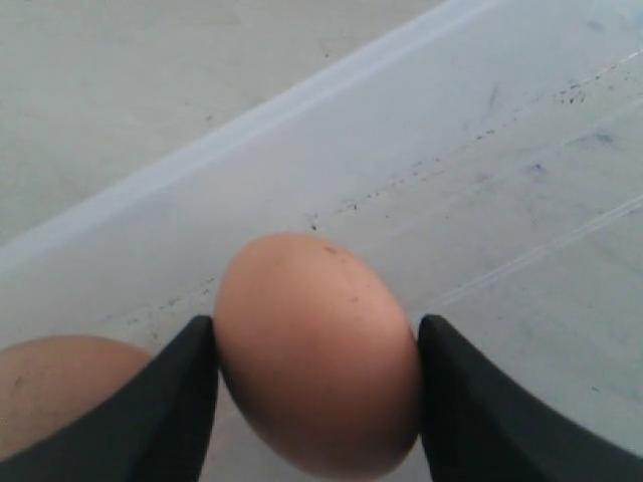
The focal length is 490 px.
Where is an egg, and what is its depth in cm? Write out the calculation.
Position in the image: (315, 340)
Edges: (220, 355), (418, 355)
Span in the image = 418 − 220 = 198 px
Physical span ≈ 4.2 cm
Distance from the camera = focal length × physical span / span in the image = 490 × 4.2 / 198 = 10.4 cm
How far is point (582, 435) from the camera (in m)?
0.071
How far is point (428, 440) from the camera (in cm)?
10.9
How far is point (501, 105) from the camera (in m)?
0.151
